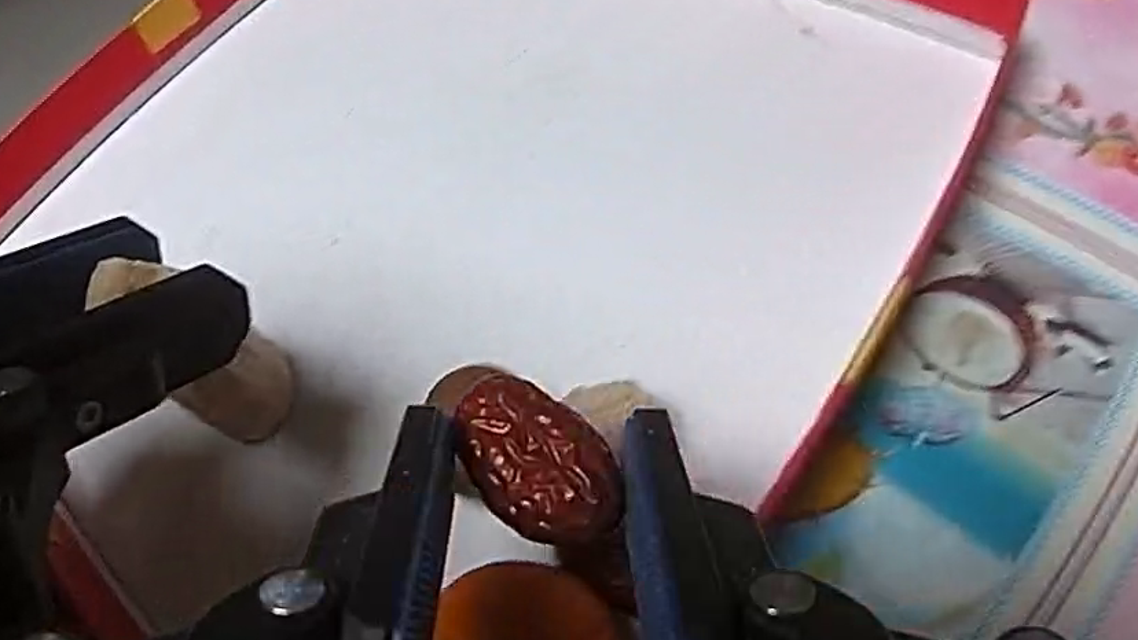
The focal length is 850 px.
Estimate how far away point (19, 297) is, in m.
0.138
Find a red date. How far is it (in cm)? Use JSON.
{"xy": [540, 474], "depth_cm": 11.6}
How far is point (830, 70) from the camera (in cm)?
22.5
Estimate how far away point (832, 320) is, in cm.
17.6
